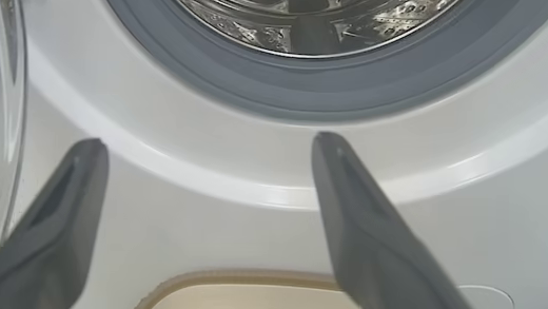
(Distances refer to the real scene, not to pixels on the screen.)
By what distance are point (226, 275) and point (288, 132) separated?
15.0cm

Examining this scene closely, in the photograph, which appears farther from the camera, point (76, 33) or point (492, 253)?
point (492, 253)

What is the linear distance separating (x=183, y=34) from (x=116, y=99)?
71 mm

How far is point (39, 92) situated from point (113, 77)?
52mm

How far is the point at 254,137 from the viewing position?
41.3cm

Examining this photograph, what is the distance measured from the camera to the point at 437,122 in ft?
1.339

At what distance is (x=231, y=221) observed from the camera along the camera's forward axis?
1.480ft

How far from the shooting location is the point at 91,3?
32.4 cm

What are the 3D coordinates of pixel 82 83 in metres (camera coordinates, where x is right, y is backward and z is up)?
(-0.137, -0.366, 0.049)

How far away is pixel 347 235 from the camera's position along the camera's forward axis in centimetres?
10.5

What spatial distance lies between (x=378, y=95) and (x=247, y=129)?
10.0 centimetres

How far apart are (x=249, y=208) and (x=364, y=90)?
0.134 m

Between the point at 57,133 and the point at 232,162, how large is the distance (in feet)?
0.445

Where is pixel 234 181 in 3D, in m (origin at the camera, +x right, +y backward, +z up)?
(-0.032, -0.435, -0.021)

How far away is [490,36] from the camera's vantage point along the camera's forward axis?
1.180 ft

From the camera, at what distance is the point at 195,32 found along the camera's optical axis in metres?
0.370

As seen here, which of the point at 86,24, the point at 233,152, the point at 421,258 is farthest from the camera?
the point at 233,152

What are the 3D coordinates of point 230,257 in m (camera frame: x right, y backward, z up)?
(-0.039, -0.482, -0.088)

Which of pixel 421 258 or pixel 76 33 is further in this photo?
pixel 76 33

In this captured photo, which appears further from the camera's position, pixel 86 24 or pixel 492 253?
pixel 492 253

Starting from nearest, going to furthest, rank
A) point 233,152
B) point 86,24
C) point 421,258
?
1. point 421,258
2. point 86,24
3. point 233,152

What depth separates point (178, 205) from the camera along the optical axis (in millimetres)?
434

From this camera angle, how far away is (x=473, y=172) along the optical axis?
0.426 meters
